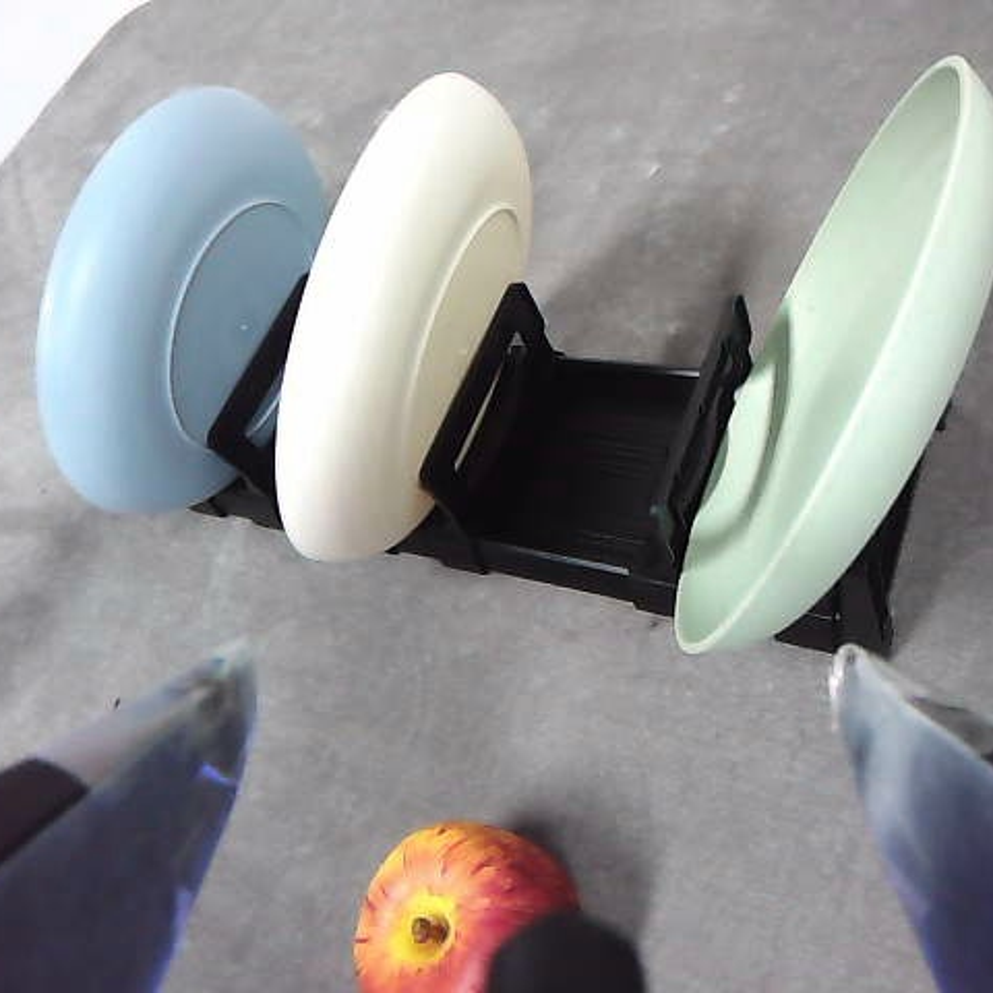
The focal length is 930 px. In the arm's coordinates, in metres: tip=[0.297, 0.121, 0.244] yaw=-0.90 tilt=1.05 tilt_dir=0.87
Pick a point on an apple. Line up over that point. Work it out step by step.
Apple: pixel (456, 907)
Going straight down, the gripper lands at: (765, 973)
Offset right in the picture ≈ -0.087 m
Offset up in the picture ≈ 0.013 m
Picture right, in the arm's axes = (cos(yaw), sin(yaw)) = (cos(-0.90), sin(-0.90)) = (0.622, -0.783)
Picture up, in the arm's axes = (-sin(yaw), cos(yaw)) = (0.783, 0.622)
Move = offset right × picture right + offset up × picture up = -0.087 × (0.622, -0.783) + 0.013 × (0.783, 0.622) = (-0.044, 0.076) m
New position = tip + move = (0.297, 0.121) + (-0.044, 0.076) = (0.253, 0.197) m
Length of the move = √((-0.044)² + 0.076²) = 0.088 m
Lined up to begin with (within 0.02 m)? 0.088 ≥ 0.02, so no
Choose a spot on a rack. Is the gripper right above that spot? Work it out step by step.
Rack: pixel (576, 458)
Going straight down, the gripper lands at: (765, 973)
Offset right in the picture ≈ -0.059 m
Offset up in the picture ≈ 0.220 m
Picture right, in the arm's axes = (cos(yaw), sin(yaw)) = (cos(-0.90), sin(-0.90)) = (0.622, -0.783)
Picture up, in the arm's axes = (-sin(yaw), cos(yaw)) = (0.783, 0.622)
Move = offset right × picture right + offset up × picture up = -0.059 × (0.622, -0.783) + 0.220 × (0.783, 0.622) = (0.136, 0.183) m
New position = tip + move = (0.297, 0.121) + (0.136, 0.183) = (0.433, 0.304) m
Length of the move = √(0.136² + 0.183²) = 0.228 m
Lined up (within 0.02 m)? 0.228 ≥ 0.02, so no
